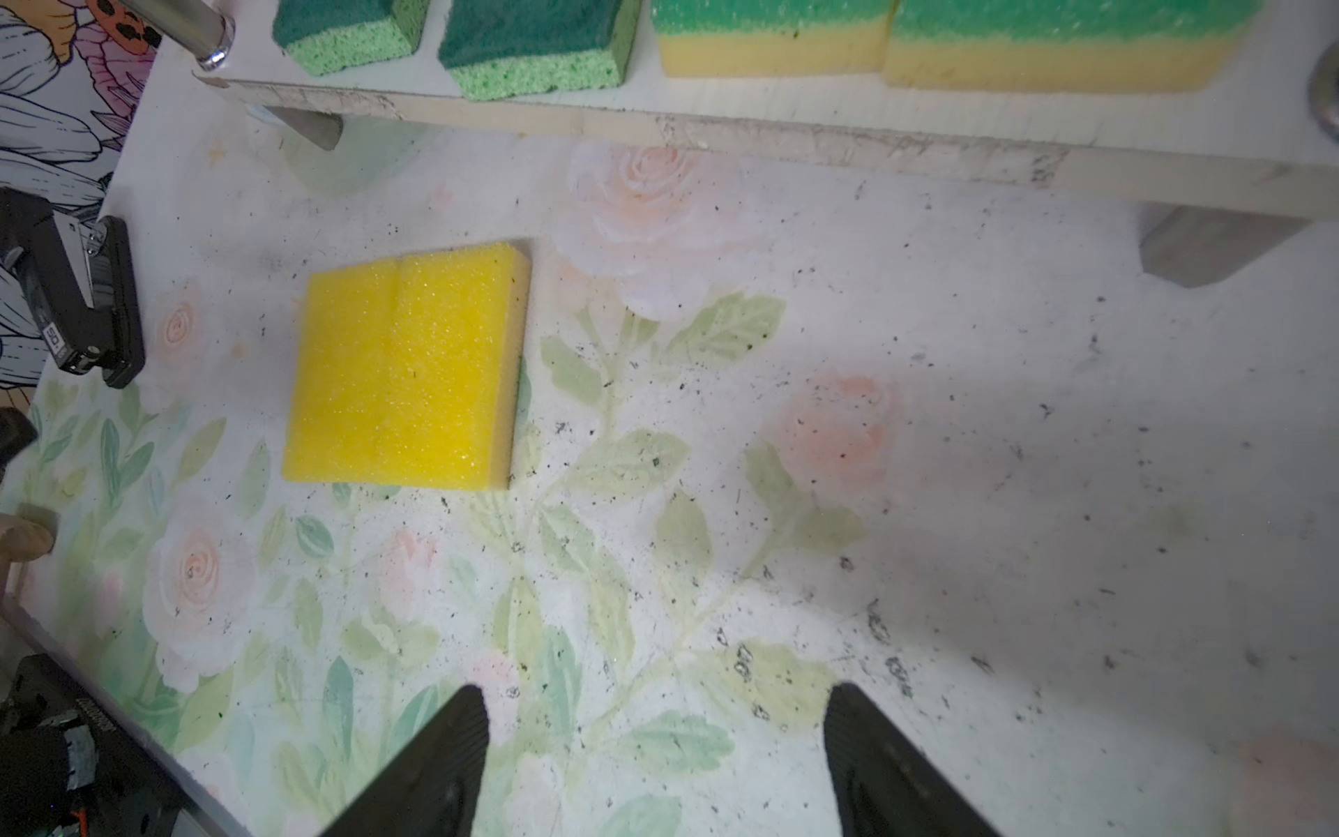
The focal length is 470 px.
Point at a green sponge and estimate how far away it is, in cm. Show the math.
Pixel: (518, 47)
Endpoints: (440, 50), (630, 50)
Span in pixels = 630 - 440 = 190 px
Physical span ≈ 7.0 cm
Depth = focal length × physical span / span in pixels = 470 × 7.0 / 190 = 17.3 cm
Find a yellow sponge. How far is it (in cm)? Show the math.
Pixel: (415, 323)
Endpoints: (394, 484), (418, 255)
Span in pixels = √((418 - 394)² + (484 - 255)²) = 230 px
Physical span ≈ 11.4 cm
Depth = focal length × physical span / span in pixels = 470 × 11.4 / 230 = 23.3 cm
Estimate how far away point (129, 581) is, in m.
0.33
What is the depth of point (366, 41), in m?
0.20
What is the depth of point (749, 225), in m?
0.21
